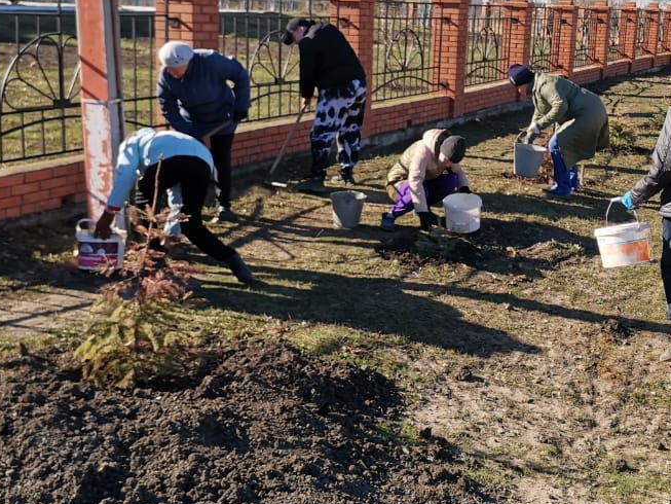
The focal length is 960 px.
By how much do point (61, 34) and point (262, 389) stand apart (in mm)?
4101

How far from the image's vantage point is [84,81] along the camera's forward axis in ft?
19.6

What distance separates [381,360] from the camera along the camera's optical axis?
4.89 m

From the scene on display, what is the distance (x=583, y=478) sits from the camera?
12.7ft

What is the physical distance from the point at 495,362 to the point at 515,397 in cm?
42

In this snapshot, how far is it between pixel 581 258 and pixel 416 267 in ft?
4.52

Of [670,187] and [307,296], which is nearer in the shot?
[670,187]

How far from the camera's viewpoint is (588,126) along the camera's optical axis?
836 centimetres

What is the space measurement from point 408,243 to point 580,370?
217 cm

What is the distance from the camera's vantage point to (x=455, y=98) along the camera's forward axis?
1285cm

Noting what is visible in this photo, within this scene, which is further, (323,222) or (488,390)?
(323,222)

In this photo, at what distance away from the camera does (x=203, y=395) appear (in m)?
3.98

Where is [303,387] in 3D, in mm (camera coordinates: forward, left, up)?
(4147, 132, -574)

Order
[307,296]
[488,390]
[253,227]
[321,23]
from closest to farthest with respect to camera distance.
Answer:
[488,390], [307,296], [253,227], [321,23]

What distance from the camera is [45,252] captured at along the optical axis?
6334 millimetres

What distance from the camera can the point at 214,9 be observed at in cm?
802

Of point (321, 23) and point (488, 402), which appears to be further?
point (321, 23)

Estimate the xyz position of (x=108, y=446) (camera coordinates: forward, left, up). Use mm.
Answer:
(3432, 784, -672)

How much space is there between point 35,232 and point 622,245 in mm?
3929

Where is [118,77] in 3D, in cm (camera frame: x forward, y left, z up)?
(594, 133, 108)

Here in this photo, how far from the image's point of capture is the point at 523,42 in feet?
50.8

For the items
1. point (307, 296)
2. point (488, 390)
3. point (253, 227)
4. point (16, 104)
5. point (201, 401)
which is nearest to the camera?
point (201, 401)

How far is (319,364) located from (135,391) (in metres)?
0.85
